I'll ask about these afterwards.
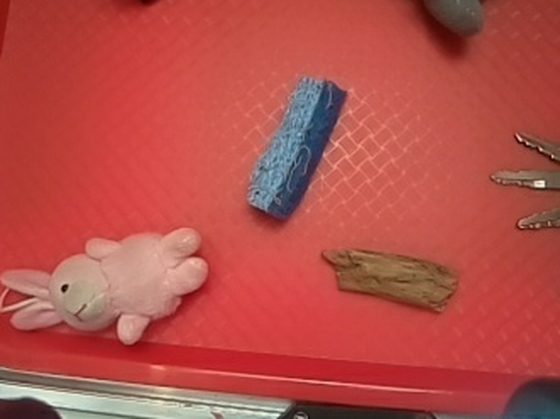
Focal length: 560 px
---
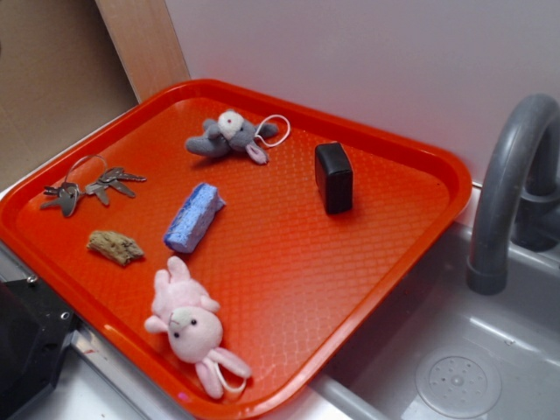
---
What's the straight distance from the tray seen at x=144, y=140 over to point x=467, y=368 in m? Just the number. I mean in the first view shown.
0.202

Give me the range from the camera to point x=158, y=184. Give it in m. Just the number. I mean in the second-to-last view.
0.290

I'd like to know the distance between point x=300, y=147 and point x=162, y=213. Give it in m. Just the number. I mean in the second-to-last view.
0.080

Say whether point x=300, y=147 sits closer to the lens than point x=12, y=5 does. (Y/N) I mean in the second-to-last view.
Y

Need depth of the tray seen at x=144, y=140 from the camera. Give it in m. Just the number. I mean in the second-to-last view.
0.293

